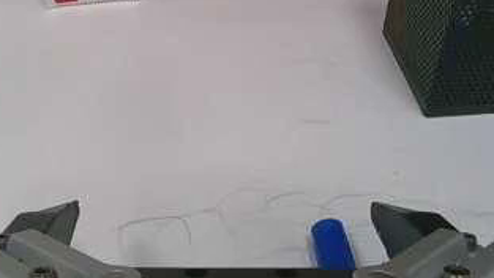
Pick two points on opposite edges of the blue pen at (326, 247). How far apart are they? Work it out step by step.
True span: about 1.4 cm
Opposite edges: (312, 250), (350, 242)
Span in the image = sqrt((350 - 312)^2 + (250 - 242)^2) = 39 px
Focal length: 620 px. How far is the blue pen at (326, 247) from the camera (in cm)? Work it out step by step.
Distance = focal length * true span / span in the image = 620 * 1.4 / 39 = 22.3 cm
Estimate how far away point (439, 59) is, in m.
0.274
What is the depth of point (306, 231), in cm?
24.9
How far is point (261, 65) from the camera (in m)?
0.331
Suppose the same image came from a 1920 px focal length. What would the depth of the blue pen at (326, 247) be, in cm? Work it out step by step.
Distance = focal length * true span / span in the image = 1920 * 1.4 / 39 = 68.9 cm
